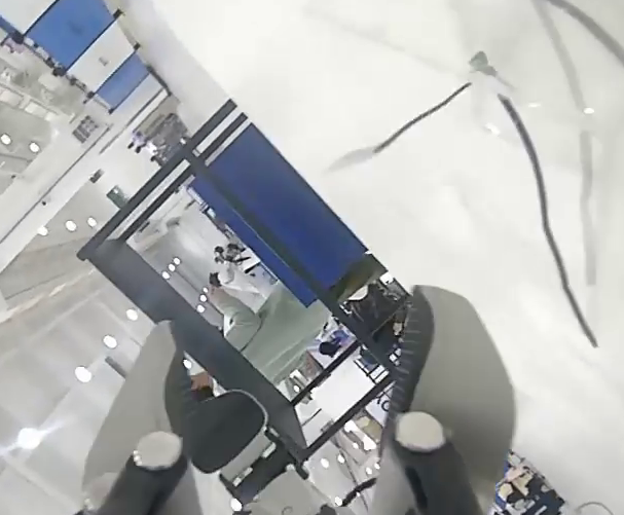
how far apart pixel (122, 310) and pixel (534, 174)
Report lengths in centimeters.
722 cm

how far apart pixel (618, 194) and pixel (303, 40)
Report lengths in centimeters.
17 cm

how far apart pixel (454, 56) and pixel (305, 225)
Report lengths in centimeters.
158 cm

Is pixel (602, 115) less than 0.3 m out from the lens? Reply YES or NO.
YES

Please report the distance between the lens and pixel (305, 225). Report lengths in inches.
69 in

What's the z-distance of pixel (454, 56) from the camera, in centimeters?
17 cm

